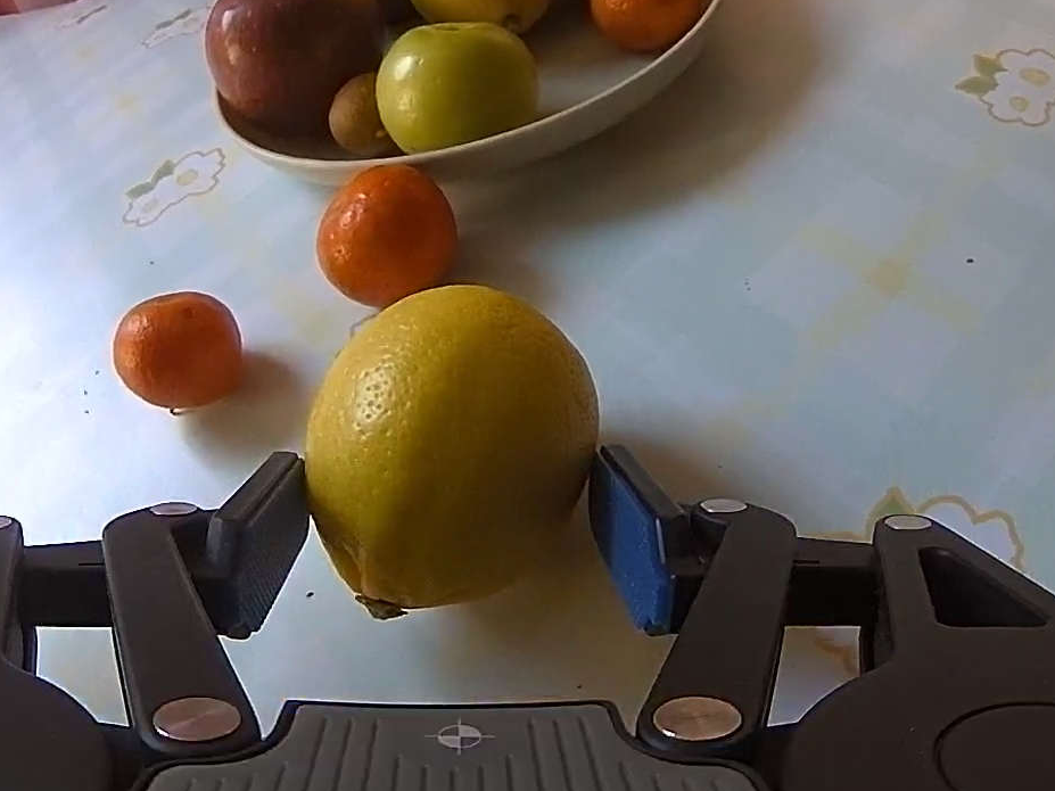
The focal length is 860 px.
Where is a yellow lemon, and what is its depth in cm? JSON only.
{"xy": [453, 422], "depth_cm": 12.3}
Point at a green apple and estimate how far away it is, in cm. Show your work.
Position in the image: (446, 83)
Edge pixels: (377, 98), (536, 66)
Size in the image = √((536 - 377)² + (98 - 66)²) = 162 px
Real size ≈ 4.8 cm
Depth = focal length × real size / size in the image = 860 × 4.8 / 162 = 25.5 cm
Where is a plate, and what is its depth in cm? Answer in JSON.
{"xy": [592, 109], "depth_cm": 23.7}
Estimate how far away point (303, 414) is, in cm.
22.3
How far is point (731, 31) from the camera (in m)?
0.290
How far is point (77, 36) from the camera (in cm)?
50.3
